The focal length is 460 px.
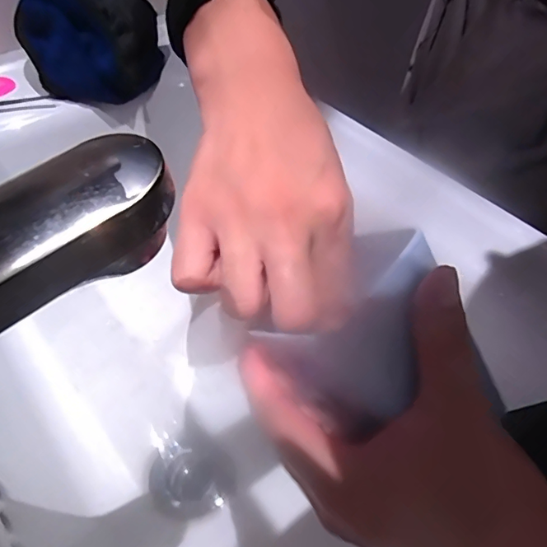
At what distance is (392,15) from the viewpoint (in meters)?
0.482

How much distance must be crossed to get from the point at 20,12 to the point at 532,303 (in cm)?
47.7

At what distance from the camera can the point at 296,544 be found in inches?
12.27

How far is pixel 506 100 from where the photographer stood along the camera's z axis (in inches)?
15.59

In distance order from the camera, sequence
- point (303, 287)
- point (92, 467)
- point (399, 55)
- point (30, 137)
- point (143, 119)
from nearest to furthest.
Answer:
point (303, 287), point (92, 467), point (30, 137), point (143, 119), point (399, 55)

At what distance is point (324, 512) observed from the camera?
0.190 metres

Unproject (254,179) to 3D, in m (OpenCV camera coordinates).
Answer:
(-0.009, -0.044, 0.214)

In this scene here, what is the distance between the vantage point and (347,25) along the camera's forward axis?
18.89 inches

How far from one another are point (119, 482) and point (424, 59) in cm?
45.9

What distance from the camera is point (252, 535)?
31.6 cm

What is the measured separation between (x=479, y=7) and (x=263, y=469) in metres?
0.426

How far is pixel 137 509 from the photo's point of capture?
0.322 m

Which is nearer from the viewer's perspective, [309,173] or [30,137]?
[309,173]

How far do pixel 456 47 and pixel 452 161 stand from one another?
0.336ft

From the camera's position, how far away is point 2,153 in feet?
1.309

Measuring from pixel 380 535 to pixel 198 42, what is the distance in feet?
0.820

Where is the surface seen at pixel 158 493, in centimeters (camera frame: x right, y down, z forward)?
(-8.3, 15.9, 33.2)

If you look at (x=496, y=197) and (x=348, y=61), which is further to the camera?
(x=348, y=61)

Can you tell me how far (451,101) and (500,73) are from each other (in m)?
0.045

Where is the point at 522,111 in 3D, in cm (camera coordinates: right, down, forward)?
(21.3, -13.8, 39.3)

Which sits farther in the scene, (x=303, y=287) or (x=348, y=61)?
(x=348, y=61)

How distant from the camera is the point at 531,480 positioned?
16.5cm

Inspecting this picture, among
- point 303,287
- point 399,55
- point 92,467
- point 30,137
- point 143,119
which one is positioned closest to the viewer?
point 303,287
